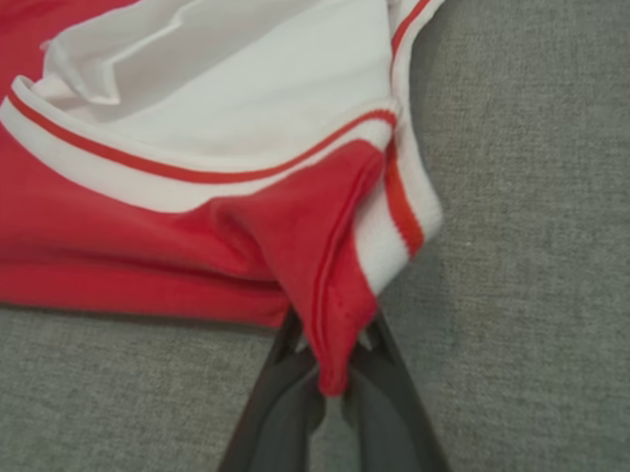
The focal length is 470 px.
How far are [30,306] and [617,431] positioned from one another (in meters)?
0.16

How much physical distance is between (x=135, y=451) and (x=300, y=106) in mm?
103

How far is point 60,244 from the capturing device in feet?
0.45

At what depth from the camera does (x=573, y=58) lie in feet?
0.47

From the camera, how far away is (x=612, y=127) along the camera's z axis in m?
0.13

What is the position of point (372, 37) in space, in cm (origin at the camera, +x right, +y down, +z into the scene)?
(1.8, -6.1, 14.6)

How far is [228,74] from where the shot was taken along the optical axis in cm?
16.1

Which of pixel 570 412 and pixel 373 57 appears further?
pixel 373 57

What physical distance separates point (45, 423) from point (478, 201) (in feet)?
0.43

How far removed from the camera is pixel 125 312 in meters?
0.13

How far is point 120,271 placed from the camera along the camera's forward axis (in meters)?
0.13

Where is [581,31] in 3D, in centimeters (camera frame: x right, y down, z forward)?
(8.5, -6.5, 15.0)

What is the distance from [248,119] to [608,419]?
0.12m

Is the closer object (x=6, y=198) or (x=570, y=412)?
(x=570, y=412)

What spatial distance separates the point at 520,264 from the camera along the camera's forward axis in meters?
0.12

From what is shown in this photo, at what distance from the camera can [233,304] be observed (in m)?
0.12

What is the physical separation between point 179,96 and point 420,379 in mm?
120

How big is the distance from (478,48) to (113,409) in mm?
154

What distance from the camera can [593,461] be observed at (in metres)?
0.09

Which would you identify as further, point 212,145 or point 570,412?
point 212,145

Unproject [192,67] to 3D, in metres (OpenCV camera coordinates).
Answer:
(-0.042, -0.059, 0.166)
